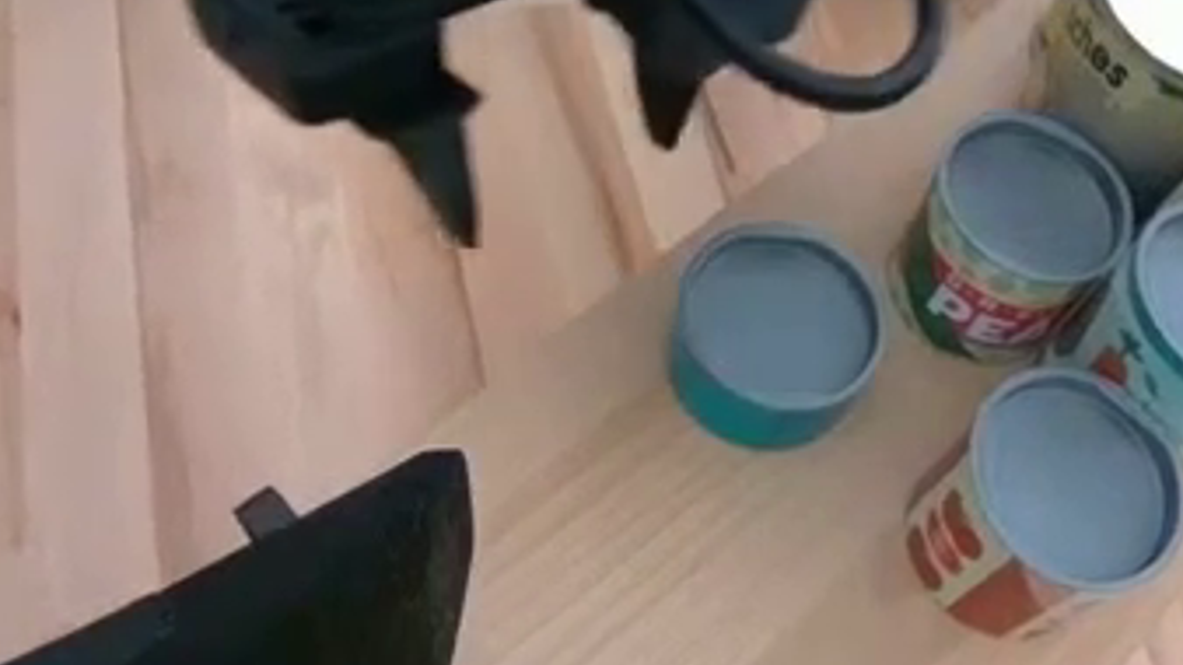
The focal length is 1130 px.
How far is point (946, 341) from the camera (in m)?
0.384
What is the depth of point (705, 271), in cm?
35.2
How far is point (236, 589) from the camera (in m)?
0.075
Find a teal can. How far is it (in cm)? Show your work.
Position in the image: (775, 327)
Opposite edges: (777, 225), (777, 446)
Span in pixels = 446 − 225 = 221 px
Real span ≈ 7.0 cm
Depth = focal length × real span / span in pixels = 1130 × 7.0 / 221 = 35.8 cm
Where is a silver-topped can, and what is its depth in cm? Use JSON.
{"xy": [1170, 26], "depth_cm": 35.0}
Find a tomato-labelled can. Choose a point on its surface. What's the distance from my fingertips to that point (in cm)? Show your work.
Where the fingertips would meet: at (863, 491), depth ≈ 10.9 cm
Tomato-labelled can: at (1048, 519), depth ≈ 30.6 cm
Forward = object depth − fingertip depth = 30.6 − 10.9 = 19.7 cm
Right of the fingertips ≈ 6.9 cm
Down from the fingertips ≈ 4.1 cm
Straight-line distance = √(forward² + right² + down²) = √(19.7² + 6.9² + 4.1²) = 21.3 cm
